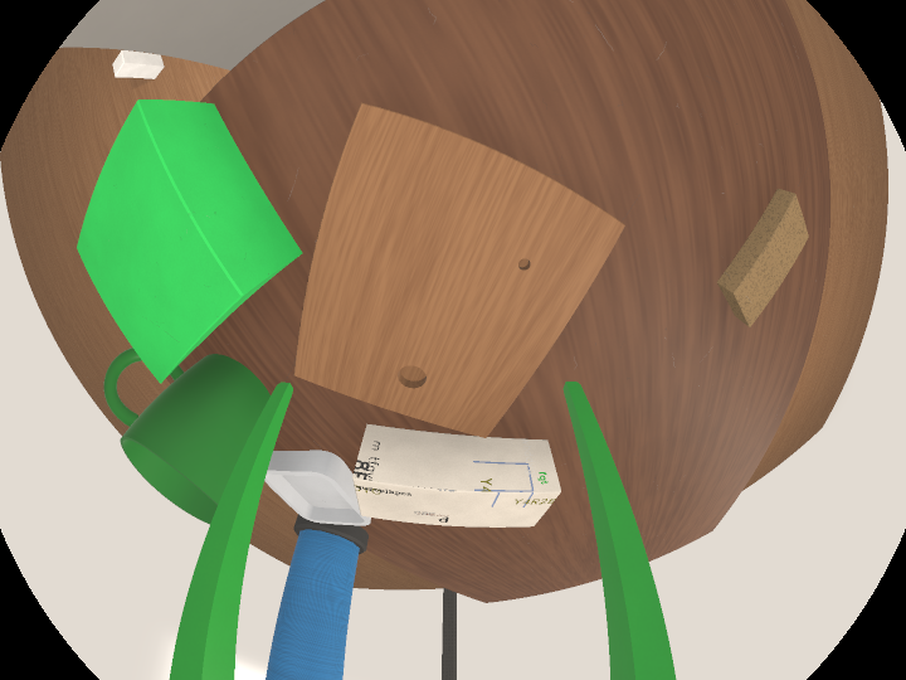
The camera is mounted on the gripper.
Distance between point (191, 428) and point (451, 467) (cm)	15.1 centimeters
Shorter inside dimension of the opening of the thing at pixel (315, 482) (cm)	6.7 centimeters
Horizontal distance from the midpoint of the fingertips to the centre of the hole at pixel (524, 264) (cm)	4.5 centimeters
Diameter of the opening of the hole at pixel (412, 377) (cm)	1.5 centimeters
